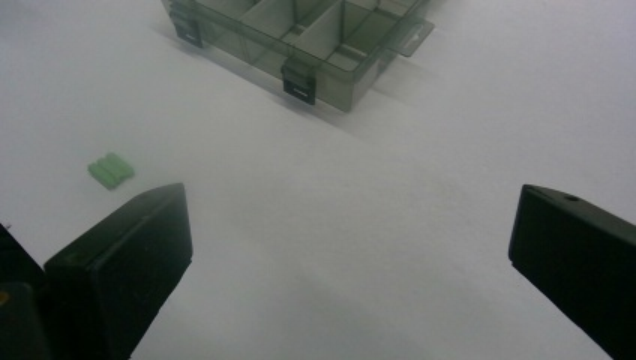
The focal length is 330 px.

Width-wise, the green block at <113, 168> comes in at 0.022 m.
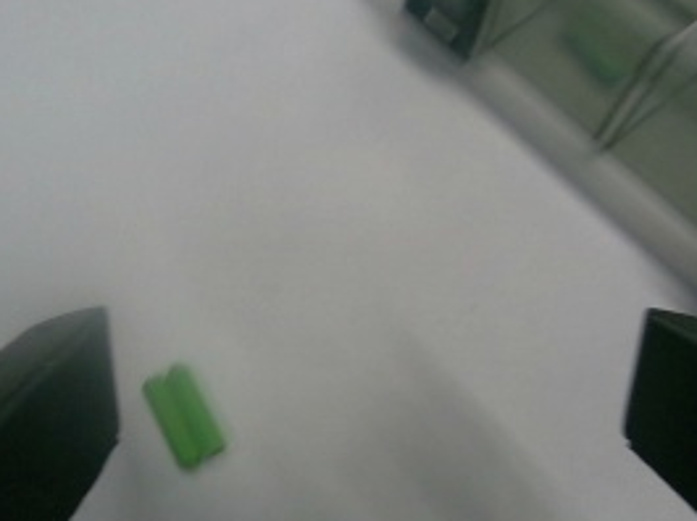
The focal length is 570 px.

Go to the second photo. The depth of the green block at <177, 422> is 0.146 m.
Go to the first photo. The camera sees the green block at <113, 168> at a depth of 0.224 m.
